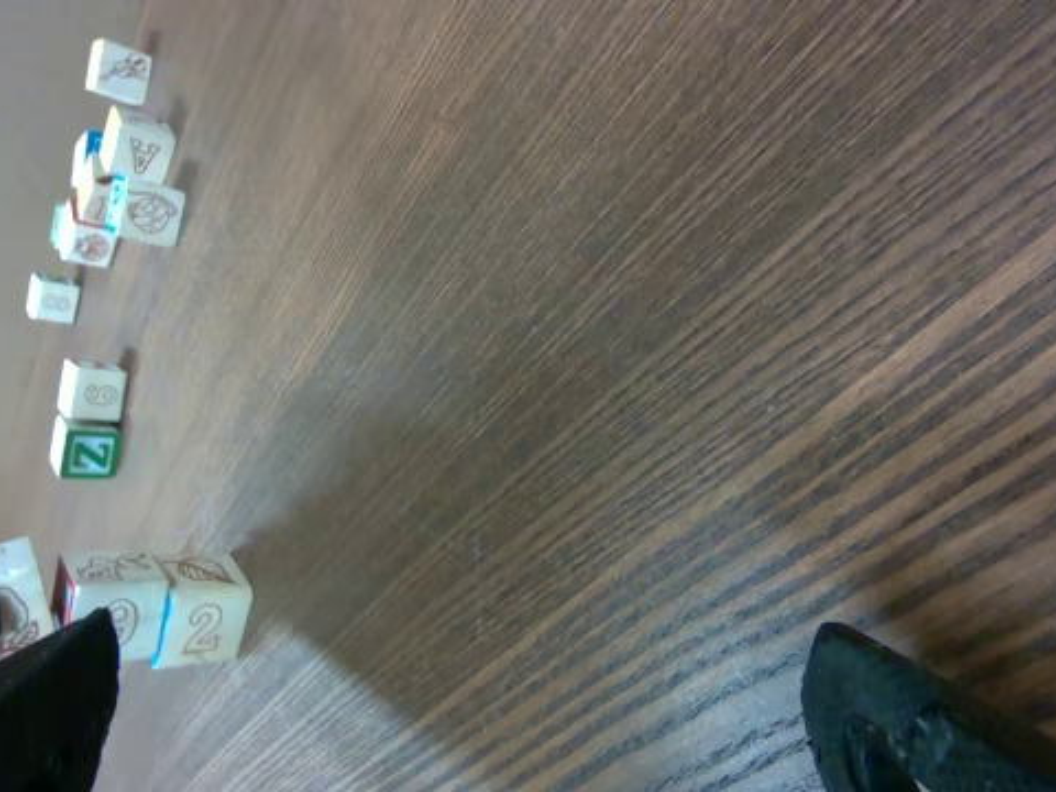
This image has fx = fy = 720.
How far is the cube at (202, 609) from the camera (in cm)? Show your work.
Physical size ≈ 3.8 cm
Endpoints: (201, 663), (205, 555)
Size in the image = √((205 - 201)² + (663 - 555)²) = 108 px
Depth = focal length × physical size / size in the image = 720 × 3.8 / 108 = 25.3 cm
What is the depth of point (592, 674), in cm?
14.2
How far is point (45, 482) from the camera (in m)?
0.584
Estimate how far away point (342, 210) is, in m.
0.238
